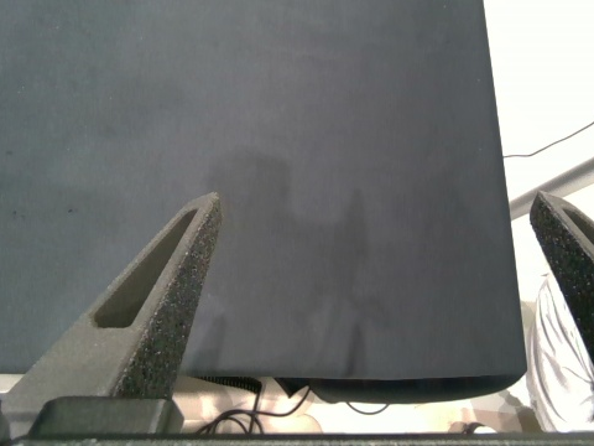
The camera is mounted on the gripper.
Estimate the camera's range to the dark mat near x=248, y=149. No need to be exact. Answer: ~338 mm
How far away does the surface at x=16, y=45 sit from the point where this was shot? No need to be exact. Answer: ~328 mm
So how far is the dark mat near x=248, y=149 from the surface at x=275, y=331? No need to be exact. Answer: ~148 mm
